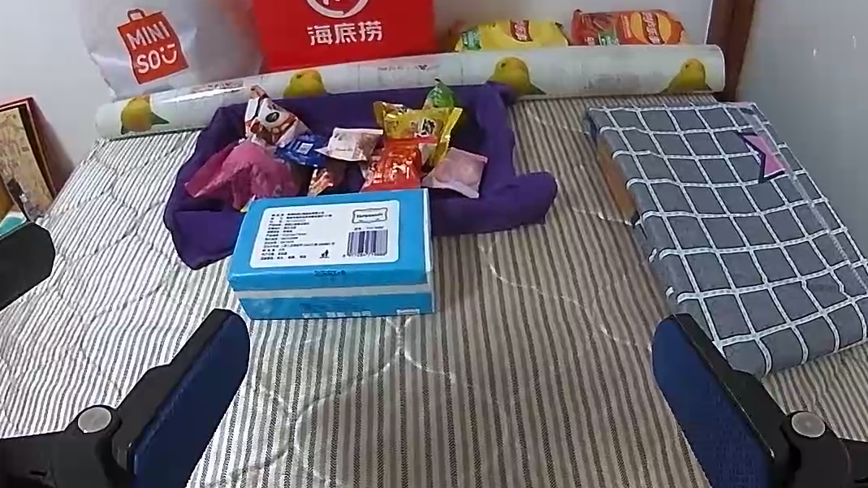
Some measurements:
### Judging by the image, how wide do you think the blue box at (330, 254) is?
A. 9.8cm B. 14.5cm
A.

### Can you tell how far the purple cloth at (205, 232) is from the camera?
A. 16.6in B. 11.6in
A.

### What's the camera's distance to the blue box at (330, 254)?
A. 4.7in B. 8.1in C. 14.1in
C.

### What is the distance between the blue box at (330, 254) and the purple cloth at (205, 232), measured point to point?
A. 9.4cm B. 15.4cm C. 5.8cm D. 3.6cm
B.

